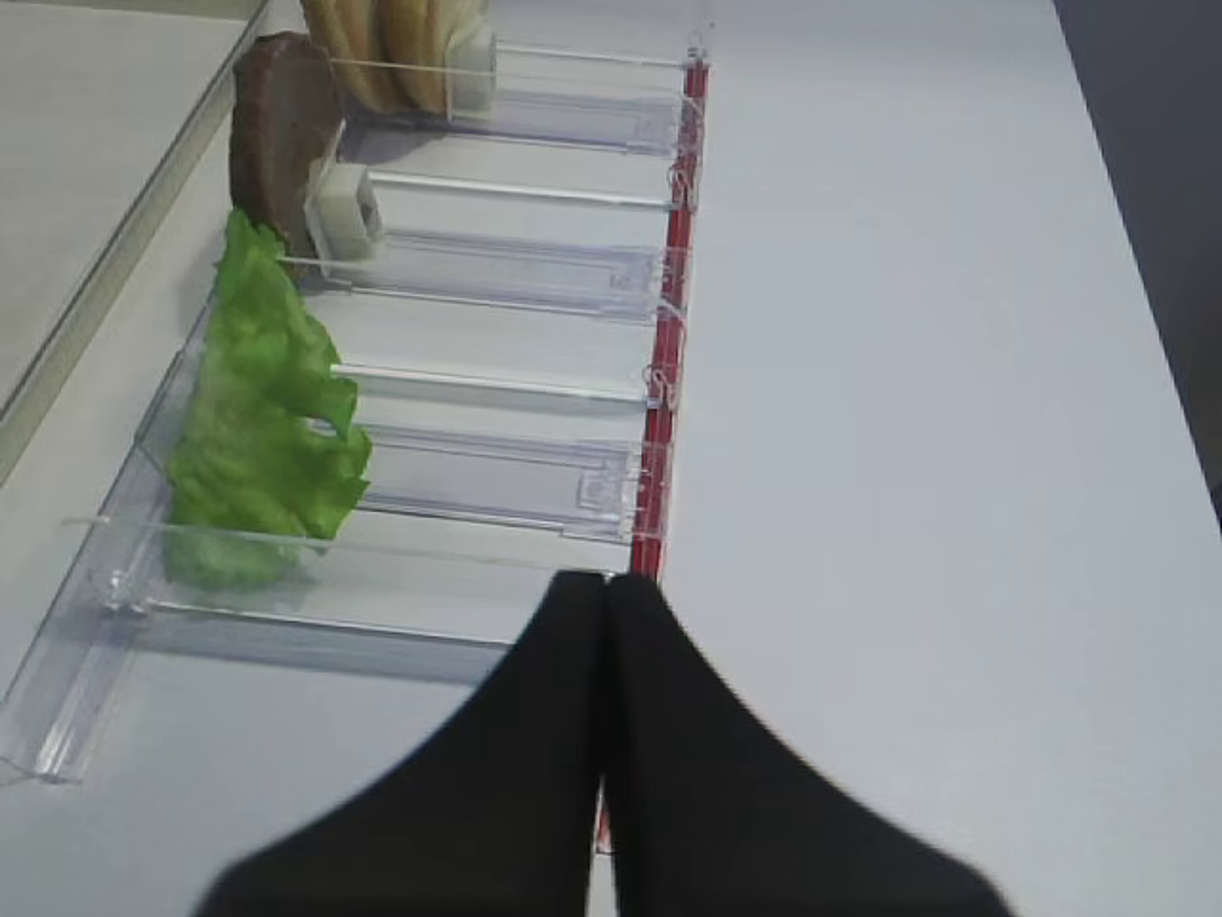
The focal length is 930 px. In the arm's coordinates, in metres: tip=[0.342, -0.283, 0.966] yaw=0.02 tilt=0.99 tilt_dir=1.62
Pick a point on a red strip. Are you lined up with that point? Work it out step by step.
Red strip: pixel (669, 365)
Going straight down, the gripper lands at: (632, 875)
Offset right in the picture ≈ 0.017 m
Offset up in the picture ≈ 0.187 m
Picture right, in the arm's axes = (cos(yaw), sin(yaw)) = (cos(0.02), sin(0.02)) = (1.000, 0.020)
Picture up, in the arm's axes = (-sin(yaw), cos(yaw)) = (-0.020, 1.000)
Move = offset right * picture right + offset up * picture up = 0.017 * (1.000, 0.020) + 0.187 * (-0.020, 1.000) = (0.013, 0.187) m
New position = tip + move = (0.342, -0.283) + (0.013, 0.187) = (0.355, -0.096) m
Length of the move = sqrt(0.013^2 + 0.187^2) = 0.187 m
Lined up (within 0.02 m)? 0.187 >= 0.02, so no
